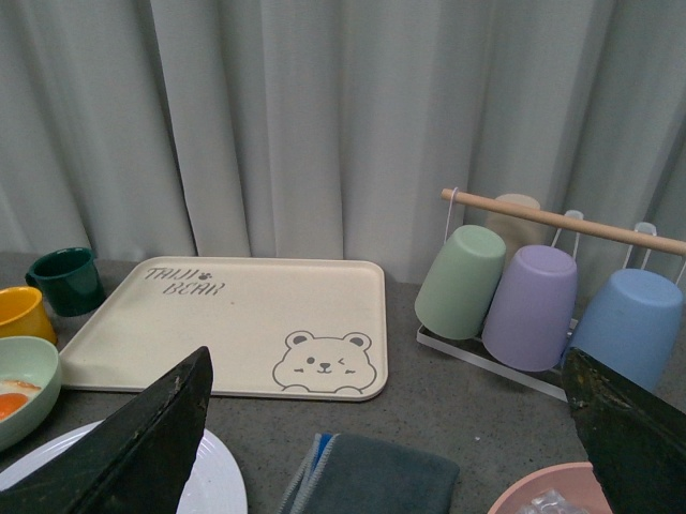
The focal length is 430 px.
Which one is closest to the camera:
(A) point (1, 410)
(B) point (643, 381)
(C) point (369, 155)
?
(B) point (643, 381)

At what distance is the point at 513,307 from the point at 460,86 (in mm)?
274

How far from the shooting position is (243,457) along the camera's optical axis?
1.260ft

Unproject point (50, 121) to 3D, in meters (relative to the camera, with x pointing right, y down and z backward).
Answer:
(-0.412, -0.198, -0.595)

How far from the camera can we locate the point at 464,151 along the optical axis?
54.9 cm

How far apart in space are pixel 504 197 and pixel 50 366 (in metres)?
0.54

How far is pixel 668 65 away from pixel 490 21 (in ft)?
0.65

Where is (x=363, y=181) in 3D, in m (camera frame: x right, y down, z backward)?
(0.028, -0.111, -0.585)

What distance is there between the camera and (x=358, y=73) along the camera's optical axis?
0.52 meters

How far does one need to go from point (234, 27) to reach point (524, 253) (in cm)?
41.6

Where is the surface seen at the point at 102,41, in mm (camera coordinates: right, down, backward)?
(-286, -263, -502)

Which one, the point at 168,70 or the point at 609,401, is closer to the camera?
the point at 609,401

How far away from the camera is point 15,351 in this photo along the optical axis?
45.0cm

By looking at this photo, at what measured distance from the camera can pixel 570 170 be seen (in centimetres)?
58.4

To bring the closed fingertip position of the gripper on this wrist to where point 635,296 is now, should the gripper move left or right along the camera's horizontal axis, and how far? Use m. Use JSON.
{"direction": "right", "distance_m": 0.225}

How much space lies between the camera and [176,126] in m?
0.53

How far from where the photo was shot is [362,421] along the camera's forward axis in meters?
0.42

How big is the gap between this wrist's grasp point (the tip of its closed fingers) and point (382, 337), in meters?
0.43

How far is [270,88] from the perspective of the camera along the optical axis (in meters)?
0.50

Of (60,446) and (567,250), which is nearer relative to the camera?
(60,446)

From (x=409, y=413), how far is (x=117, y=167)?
0.51 meters

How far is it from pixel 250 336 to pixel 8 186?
1.484 ft

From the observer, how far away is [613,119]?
529mm

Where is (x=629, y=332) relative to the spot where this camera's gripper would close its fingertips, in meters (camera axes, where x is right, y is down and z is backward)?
(0.224, 0.035, -0.242)

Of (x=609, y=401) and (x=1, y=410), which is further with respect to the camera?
(x=1, y=410)

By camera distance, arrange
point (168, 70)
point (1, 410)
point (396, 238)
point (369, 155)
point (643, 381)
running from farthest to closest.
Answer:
1. point (396, 238)
2. point (369, 155)
3. point (168, 70)
4. point (1, 410)
5. point (643, 381)

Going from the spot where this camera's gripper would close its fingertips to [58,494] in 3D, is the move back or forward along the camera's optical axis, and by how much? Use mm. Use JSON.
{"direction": "back", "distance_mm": 41}
